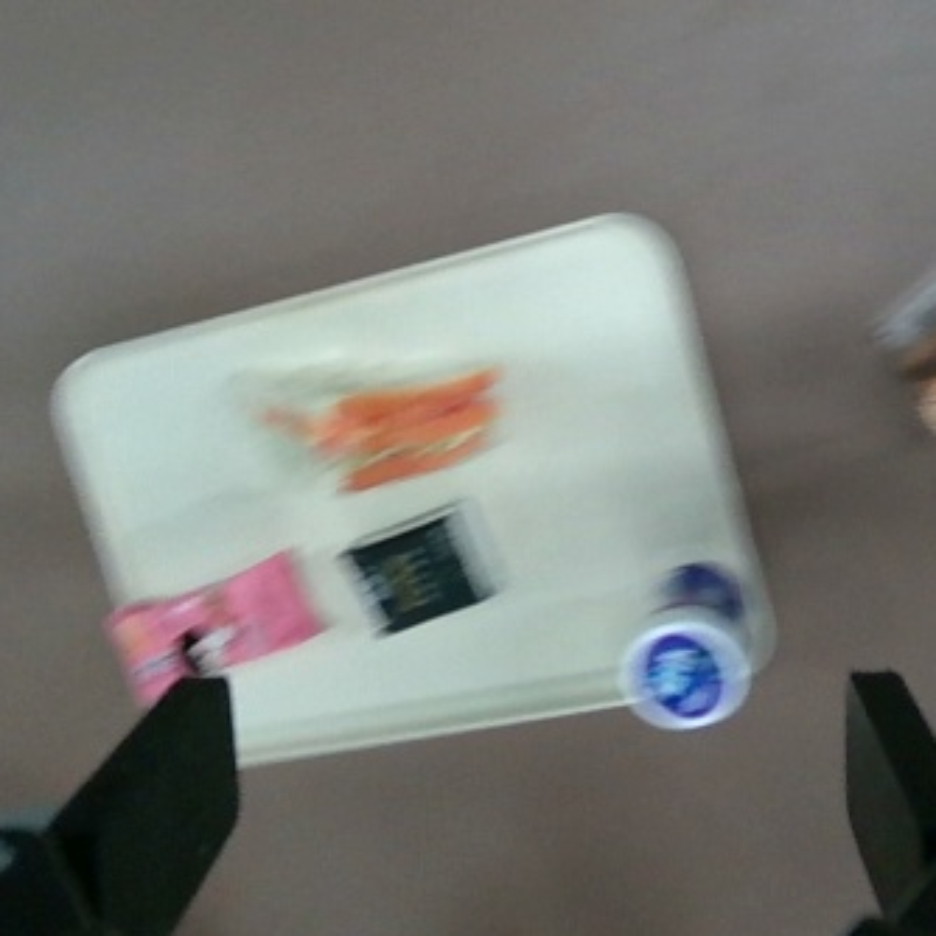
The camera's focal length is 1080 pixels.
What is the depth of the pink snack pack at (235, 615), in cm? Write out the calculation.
Real size ≈ 11.3 cm
Endpoints: (123, 660), (300, 590)
Size in the image = √((300 - 123)² + (660 - 590)²) = 190 px
Distance = focal length × real size / size in the image = 1080 × 11.3 / 190 = 64.2 cm
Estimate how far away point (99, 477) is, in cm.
64.9
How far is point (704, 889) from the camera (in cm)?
61.9
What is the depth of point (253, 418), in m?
0.624
